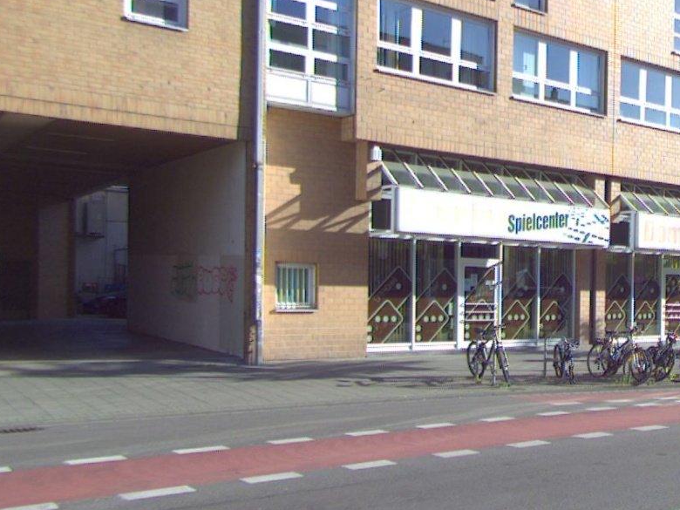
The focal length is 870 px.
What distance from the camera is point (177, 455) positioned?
8966 mm

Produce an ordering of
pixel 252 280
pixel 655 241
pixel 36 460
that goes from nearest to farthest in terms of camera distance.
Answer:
pixel 36 460
pixel 252 280
pixel 655 241

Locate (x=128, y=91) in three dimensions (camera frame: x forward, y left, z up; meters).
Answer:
(17.20, 3.72, 2.87)

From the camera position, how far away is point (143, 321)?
79.2 ft

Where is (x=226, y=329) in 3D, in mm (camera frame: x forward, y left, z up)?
(19086, 2291, -1531)

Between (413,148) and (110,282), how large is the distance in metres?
20.5

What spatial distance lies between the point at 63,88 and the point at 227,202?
386 cm

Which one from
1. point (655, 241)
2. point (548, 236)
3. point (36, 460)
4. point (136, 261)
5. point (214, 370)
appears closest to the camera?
point (36, 460)

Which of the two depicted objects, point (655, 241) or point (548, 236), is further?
point (655, 241)

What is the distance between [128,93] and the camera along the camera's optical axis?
17173 millimetres

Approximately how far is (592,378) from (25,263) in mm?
22278

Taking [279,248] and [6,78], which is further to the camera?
[279,248]

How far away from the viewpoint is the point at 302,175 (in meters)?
19.5

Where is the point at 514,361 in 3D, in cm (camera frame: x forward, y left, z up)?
(1900, -390, -228)

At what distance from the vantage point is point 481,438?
948 centimetres

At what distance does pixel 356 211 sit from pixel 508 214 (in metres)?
3.69

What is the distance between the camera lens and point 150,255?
23692 mm

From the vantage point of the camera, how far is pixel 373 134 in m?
19.5

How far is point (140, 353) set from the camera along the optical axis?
729 inches

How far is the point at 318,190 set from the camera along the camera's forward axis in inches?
774

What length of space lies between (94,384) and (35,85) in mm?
5258

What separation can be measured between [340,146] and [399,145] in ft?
5.19

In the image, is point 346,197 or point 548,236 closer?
point 346,197
